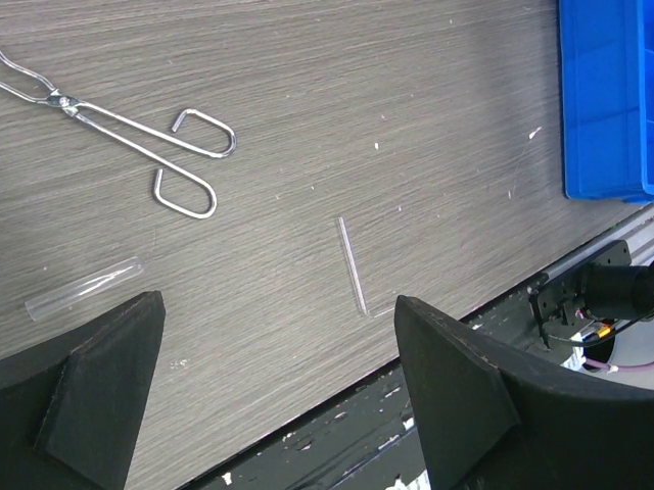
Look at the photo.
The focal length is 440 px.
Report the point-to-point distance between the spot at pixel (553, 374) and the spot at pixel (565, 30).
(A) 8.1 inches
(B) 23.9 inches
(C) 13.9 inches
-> B
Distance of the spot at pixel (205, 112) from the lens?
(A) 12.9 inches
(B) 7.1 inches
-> A
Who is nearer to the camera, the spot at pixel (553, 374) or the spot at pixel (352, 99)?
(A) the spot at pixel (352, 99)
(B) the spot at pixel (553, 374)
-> B
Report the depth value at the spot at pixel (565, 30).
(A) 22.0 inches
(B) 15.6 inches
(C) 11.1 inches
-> A
